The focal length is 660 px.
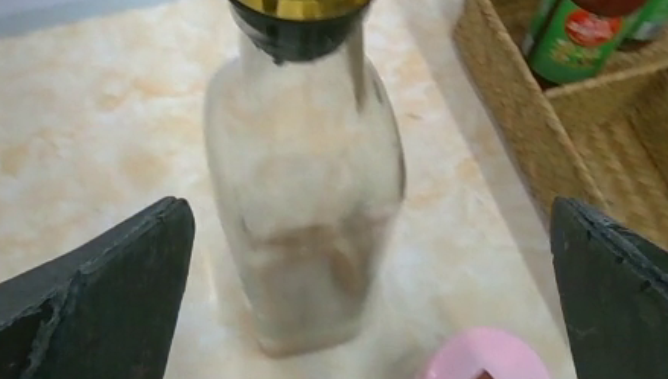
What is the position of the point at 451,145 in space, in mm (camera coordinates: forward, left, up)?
(398, -72, 27)

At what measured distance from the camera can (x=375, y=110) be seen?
0.166 metres

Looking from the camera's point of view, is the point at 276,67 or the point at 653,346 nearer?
the point at 653,346

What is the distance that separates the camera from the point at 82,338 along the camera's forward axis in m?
0.098

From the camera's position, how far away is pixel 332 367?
1.124 feet

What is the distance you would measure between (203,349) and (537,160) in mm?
204

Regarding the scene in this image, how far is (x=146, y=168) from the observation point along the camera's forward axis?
0.385 m

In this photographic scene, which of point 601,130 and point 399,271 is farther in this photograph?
point 601,130

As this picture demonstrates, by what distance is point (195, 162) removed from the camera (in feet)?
1.270

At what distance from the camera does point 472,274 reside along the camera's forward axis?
1.199 feet

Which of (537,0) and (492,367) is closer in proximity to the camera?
(492,367)

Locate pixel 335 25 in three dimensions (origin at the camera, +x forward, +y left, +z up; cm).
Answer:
(12.2, 0.0, 3.1)

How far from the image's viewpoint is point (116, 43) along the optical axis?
1.378 feet

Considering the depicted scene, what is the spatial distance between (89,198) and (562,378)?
273mm

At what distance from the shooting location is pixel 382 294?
35.9 cm

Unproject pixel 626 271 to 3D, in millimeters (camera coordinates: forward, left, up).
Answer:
(105, -47, -13)

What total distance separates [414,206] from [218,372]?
0.138 meters

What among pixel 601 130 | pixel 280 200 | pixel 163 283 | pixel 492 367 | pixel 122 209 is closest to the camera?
pixel 163 283

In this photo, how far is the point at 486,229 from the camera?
37.7cm

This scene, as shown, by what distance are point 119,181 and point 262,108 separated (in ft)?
0.817

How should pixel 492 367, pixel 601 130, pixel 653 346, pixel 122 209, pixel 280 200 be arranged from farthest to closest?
pixel 601 130, pixel 122 209, pixel 492 367, pixel 280 200, pixel 653 346

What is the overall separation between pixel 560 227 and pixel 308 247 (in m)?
0.085

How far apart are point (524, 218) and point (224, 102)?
25.4 cm
